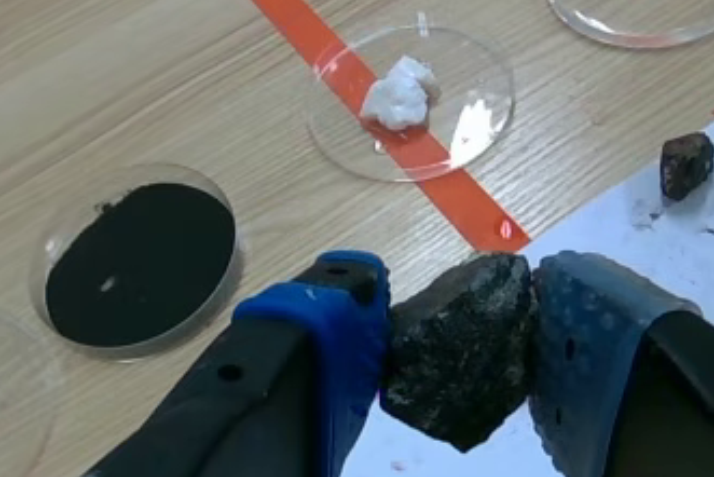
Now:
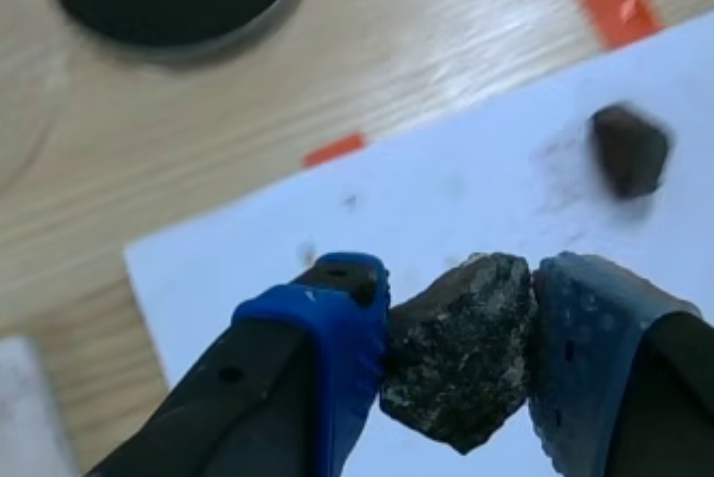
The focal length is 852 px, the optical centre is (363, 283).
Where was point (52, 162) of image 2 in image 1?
[59, 450]
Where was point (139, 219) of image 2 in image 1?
out of view
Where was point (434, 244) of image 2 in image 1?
[379, 454]
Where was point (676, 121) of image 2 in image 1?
hidden
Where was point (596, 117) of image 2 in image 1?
hidden
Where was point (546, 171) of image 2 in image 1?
hidden
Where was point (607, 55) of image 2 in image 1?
hidden
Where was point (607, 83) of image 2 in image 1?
hidden
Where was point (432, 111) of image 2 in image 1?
hidden
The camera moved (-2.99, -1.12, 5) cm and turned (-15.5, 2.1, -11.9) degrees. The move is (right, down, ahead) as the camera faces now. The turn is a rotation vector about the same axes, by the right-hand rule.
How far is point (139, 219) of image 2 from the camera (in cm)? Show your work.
Same point in image 1: out of view, so can't triangulate
Depth ≈ 25.2 cm
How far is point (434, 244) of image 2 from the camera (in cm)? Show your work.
Same point in image 1: (379, 454)
Lens distortion: small
With the camera's turn undone = (379, 454) rotated by (15.5, -2.1, 11.9) degrees = (337, 219)
Disparity in x = 337 - 434 = -97 px
Pixels from centre = 337 - 363 = -26 px
Depth = (focal length * move right - pixels from centre * move ahead) / disparity = (852 * (-2.99) - (-26) * 5) / (-97) = (-2547.48 - (-130)) / (-97) = -2417.48 / (-97) = 24.9 cm
